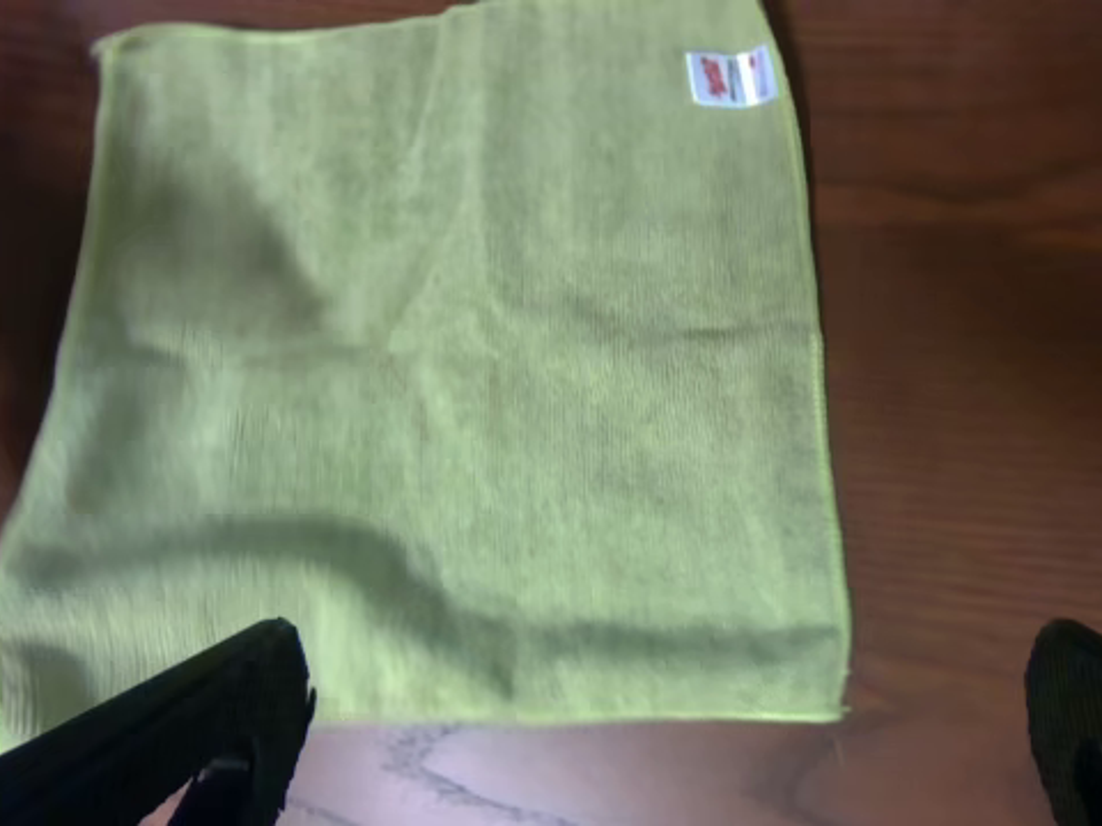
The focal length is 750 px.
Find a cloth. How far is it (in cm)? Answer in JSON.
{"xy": [437, 423], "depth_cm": 30.1}
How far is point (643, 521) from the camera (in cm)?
28.6
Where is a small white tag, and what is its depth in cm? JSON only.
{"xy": [733, 79], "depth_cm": 30.4}
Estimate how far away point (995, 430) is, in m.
0.277
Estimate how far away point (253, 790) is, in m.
0.086
